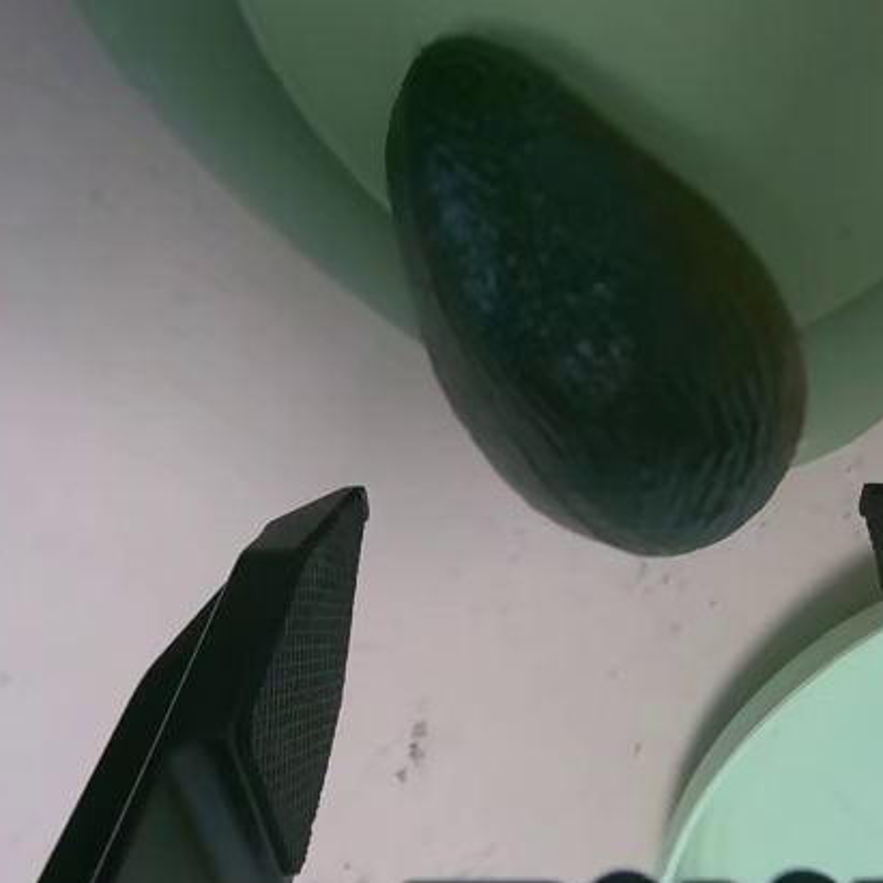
At full length, the avocado measures close to 96 mm.
Side to side, the width of the avocado is about 57 mm.
The avocado sits 136 mm from the camera.
